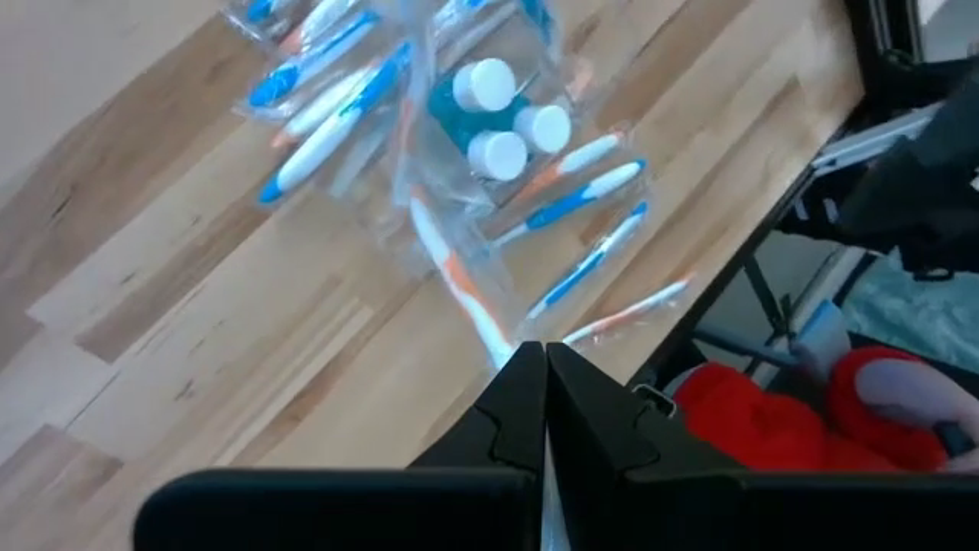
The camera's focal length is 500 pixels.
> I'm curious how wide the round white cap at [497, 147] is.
2.8 cm
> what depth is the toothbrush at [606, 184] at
38.2 cm
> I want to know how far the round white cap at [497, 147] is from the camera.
23.3 cm
